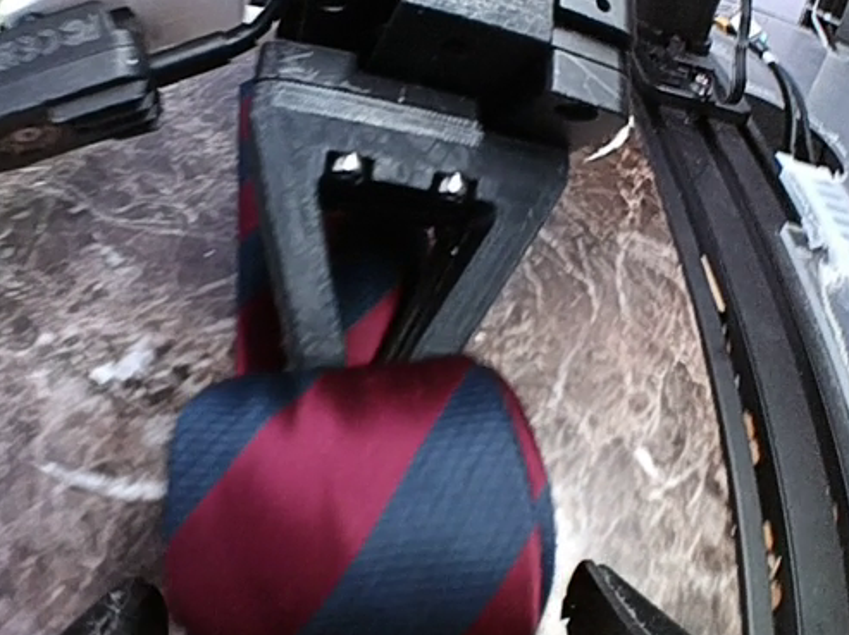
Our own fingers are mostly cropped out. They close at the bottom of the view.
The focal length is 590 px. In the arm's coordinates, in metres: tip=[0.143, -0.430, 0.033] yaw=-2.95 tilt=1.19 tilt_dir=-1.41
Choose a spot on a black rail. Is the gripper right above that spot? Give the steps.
Black rail: pixel (748, 396)
Where the gripper would land: (368, 607)
Error right in the picture ≈ 0.127 m
Error up in the picture ≈ 0.062 m
Picture right, in the arm's axes = (cos(yaw), sin(yaw)) = (cos(-2.95), sin(-2.95)) = (-0.982, -0.190)
Picture up, in the arm's axes = (-sin(yaw), cos(yaw)) = (0.190, -0.982)
Move = error right · picture right + error up · picture up = 0.127 · (-0.982, -0.190) + 0.062 · (0.190, -0.982) = (-0.113, -0.085) m
Target = tip + move = (0.143, -0.430) + (-0.113, -0.085) = (0.030, -0.515) m
Distance to move = √((-0.113)² + (-0.085)²) = 0.141 m
Lined up (within 0.02 m)? 0.141 ≥ 0.02, so no
